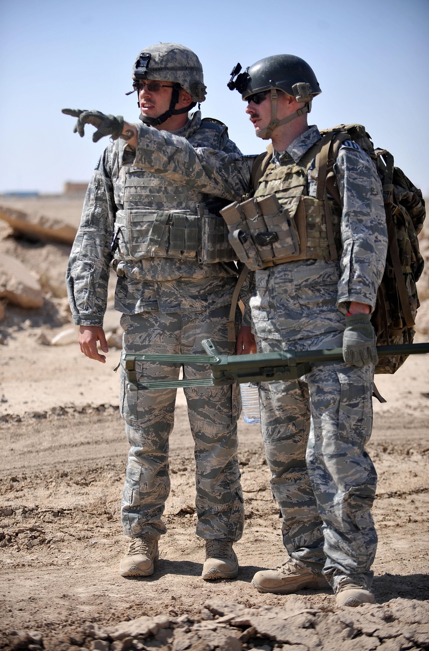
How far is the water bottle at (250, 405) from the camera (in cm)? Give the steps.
Edges: (248, 382), (252, 423)
Real span ≈ 28.5 cm
Apparent span = sqrt((252 - 248)^2 + (423 - 382)^2) = 41 px
Focal length ≈ 650 px
Distance = focal length * real span / apparent span = 650 * 28.5 / 41 = 451.8 cm
